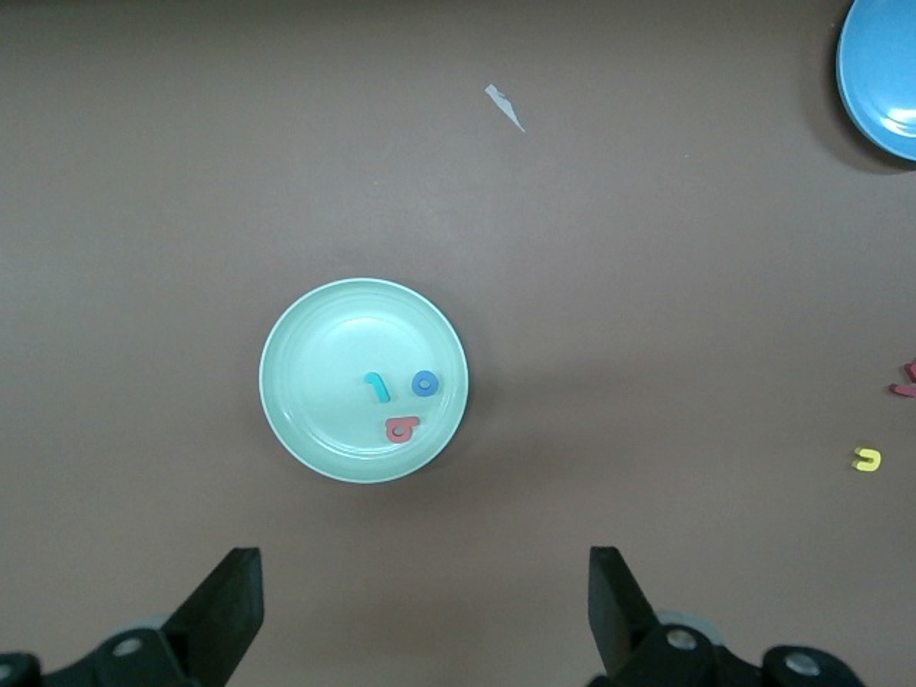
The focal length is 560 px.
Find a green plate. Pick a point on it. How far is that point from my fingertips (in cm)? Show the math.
Where the fingertips would meet: pixel (427, 559), depth ≈ 16.4 cm
Green plate: pixel (364, 365), depth ≈ 54.9 cm
Forward = object depth − fingertip depth = 54.9 − 16.4 = 38.5 cm
Right of the fingertips ≈ -8.7 cm
Down from the fingertips ≈ -4.6 cm
Straight-line distance = √(forward² + right² + down²) = √(38.5² + (-8.7)² + (-4.6)²) = 39.7 cm
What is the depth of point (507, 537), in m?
0.579
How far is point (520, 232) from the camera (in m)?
0.544
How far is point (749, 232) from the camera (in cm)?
55.0
